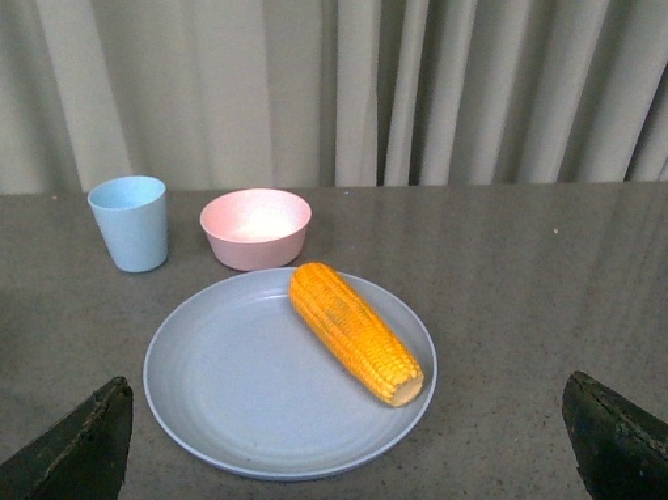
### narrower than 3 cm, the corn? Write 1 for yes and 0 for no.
0

